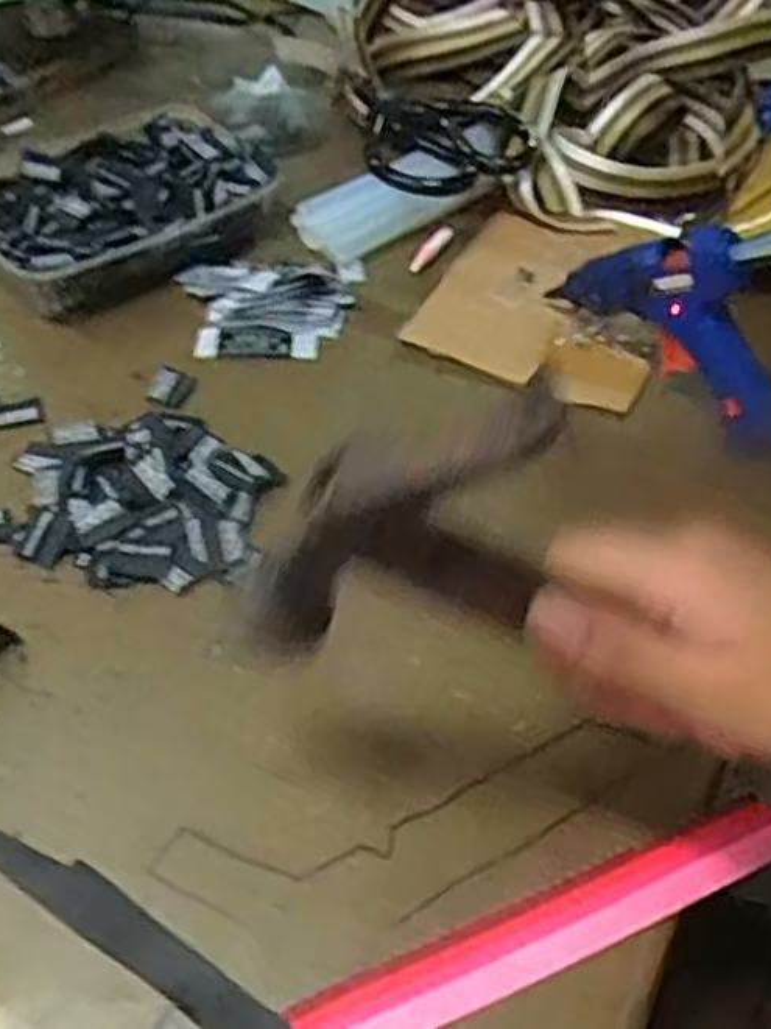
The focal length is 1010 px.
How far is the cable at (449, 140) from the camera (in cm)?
61.1
